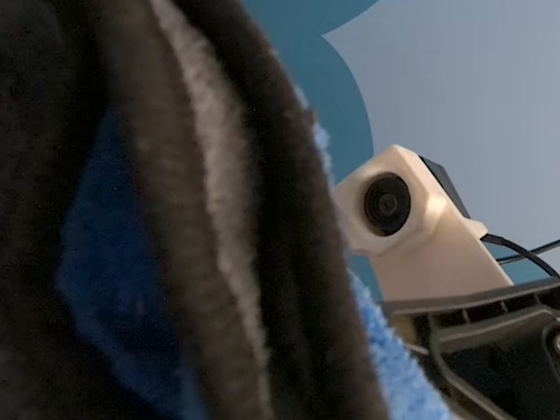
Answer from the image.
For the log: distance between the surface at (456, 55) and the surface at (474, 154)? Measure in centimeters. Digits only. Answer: 9.7
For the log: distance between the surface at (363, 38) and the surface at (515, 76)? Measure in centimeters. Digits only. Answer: 16.5
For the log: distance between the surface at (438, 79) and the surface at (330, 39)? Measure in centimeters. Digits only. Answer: 12.6
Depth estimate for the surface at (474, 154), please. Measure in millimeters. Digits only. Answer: 564
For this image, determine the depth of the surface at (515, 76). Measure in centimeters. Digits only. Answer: 53.5
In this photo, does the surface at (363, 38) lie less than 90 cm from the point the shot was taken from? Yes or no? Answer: yes
